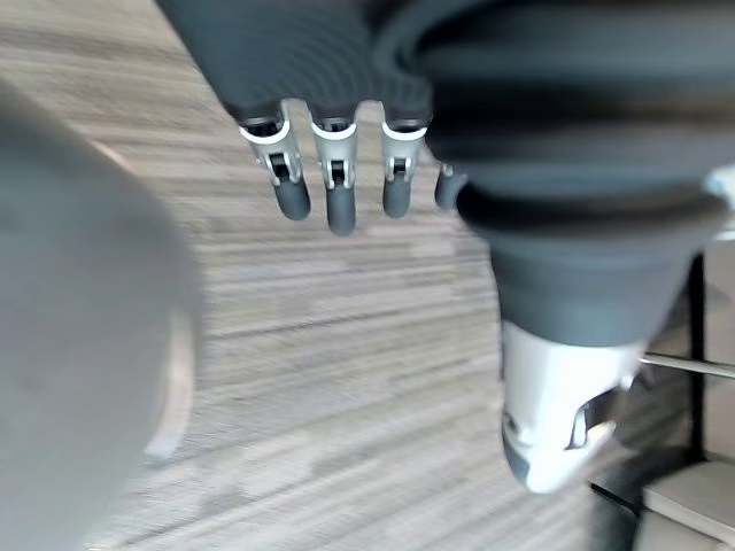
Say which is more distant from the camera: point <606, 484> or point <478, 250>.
point <606, 484>
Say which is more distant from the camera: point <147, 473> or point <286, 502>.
point <286, 502>
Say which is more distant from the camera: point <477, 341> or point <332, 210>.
point <477, 341>
